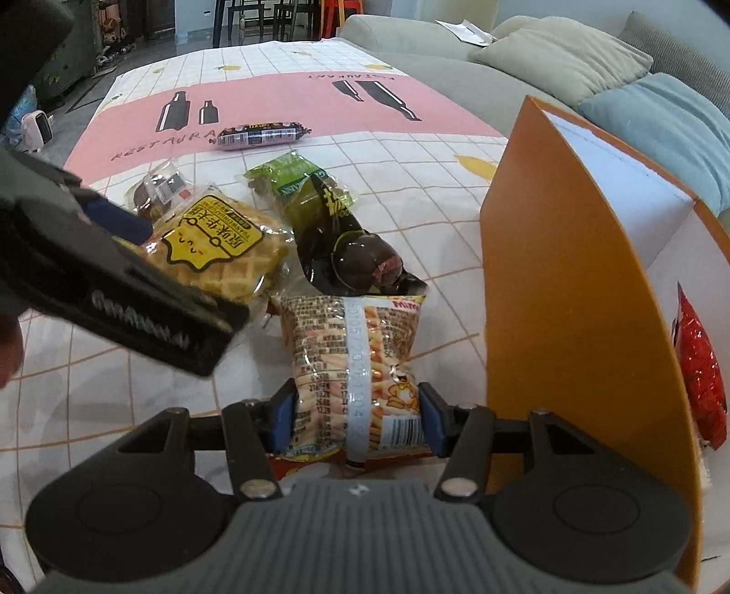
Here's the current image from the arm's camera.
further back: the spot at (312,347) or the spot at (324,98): the spot at (324,98)
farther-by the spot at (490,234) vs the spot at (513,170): 1.2 inches
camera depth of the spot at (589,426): 3.4 inches
